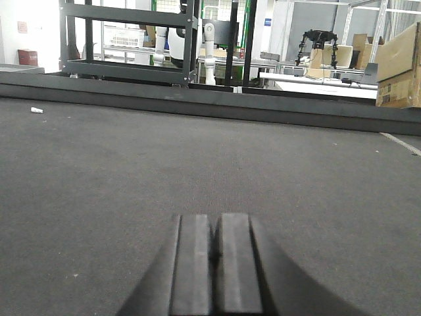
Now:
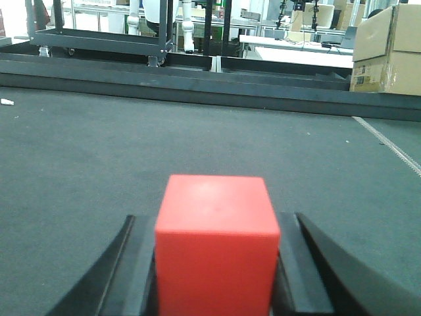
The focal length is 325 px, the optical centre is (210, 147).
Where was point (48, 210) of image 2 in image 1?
[69, 192]
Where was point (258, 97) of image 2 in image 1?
[281, 112]
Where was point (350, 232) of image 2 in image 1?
[389, 225]
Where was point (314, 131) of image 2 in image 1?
[341, 142]
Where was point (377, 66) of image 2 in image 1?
[403, 82]
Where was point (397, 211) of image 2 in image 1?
out of view
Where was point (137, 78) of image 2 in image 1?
[162, 92]
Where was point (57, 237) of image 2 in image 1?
[77, 214]
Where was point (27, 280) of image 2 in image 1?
[43, 248]
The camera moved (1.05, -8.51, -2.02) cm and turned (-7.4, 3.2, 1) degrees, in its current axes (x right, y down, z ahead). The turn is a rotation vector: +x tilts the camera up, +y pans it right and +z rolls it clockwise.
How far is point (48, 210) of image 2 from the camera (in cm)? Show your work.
In image 1: (69, 192)
Lens distortion: small
Corrected for the turn = (69, 192) rotated by (7.4, -3.2, -1) degrees = (49, 153)
Parallax in y = 153 - 210 = -57 px
Pixels from centre = 153 - 147 = 6 px
Depth = (focal length · move down - pixels from centre · move ahead) / parallax = (325 · (-8.51) - 6 · (-2.02)) / (-57) = (-2765.75 - (-12.12)) / (-57) = -2753.63 / (-57) = 48.3 cm
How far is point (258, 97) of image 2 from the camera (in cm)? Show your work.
In image 1: (281, 112)
Lens distortion: small
Corrected for the turn = (281, 112) rotated by (7.4, -3.2, -1) degrees = (263, 68)
Parallax in y = 68 - 97 = -29 px
Pixels from centre = 68 - 147 = -79 px
Depth = (focal length · move down - pixels from centre · move ahead) / parallax = (325 · (-8.51) - (-79) · (-2.02)) / (-29) = (-2765.75 - 159.58) / (-29) = -2925.33 / (-29) = 100.9 cm
